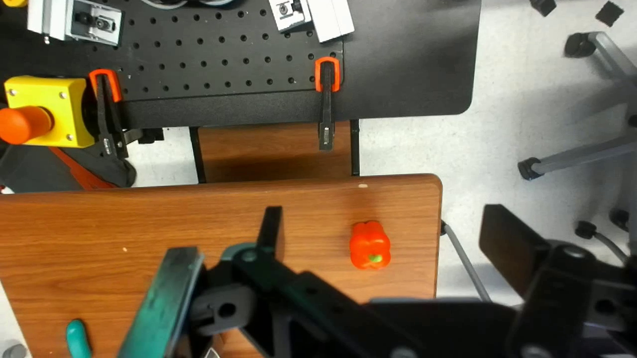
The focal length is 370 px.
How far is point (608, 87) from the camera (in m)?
1.237
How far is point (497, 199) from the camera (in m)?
1.386
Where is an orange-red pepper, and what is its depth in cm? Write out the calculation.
Position in the image: (370, 245)
Endpoints: (370, 221), (370, 269)
Size in the image = 269 − 221 = 48 px
Actual size ≈ 5.8 cm
Depth = focal length × actual size / size in the image = 370 × 5.8 / 48 = 44.7 cm
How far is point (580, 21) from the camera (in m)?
1.181
